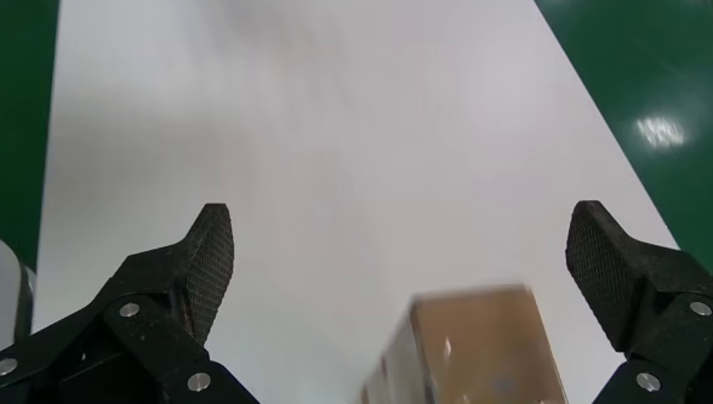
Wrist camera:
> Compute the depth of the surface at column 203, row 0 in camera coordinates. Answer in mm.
585 millimeters
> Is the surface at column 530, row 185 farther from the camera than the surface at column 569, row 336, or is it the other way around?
the surface at column 530, row 185
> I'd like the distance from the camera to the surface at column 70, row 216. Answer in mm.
442 millimeters
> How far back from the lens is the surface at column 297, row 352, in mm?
394 millimeters
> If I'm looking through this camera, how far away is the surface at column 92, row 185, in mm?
459 millimeters
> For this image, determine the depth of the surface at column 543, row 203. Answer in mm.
469 millimeters
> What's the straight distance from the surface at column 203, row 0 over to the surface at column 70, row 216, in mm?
284 millimeters
